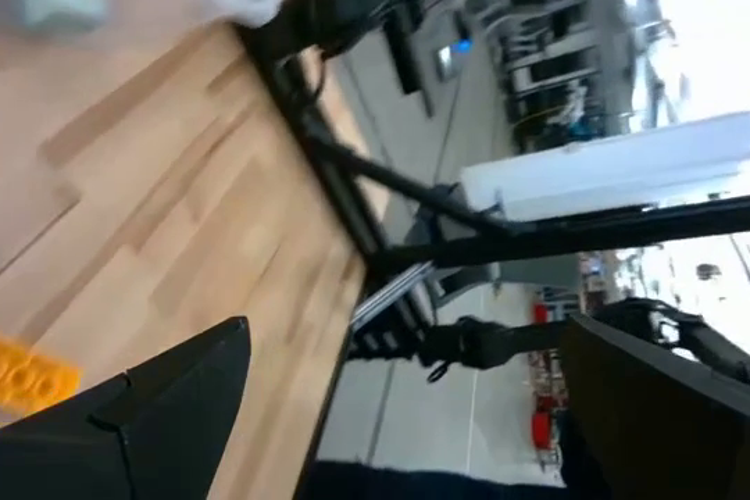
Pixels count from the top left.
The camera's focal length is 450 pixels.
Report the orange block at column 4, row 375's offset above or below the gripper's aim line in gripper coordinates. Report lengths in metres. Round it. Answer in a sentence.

The up/down offset of the orange block at column 4, row 375 from the tool axis, in the gripper's own frame, is 0.09 m down.

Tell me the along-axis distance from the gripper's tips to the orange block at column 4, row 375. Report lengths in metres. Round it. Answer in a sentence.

The forward distance from the fingertips along the tool axis to the orange block at column 4, row 375 is 0.11 m.

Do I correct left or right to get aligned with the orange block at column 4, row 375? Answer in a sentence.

In this image, the orange block at column 4, row 375 sits on the gripper's left.

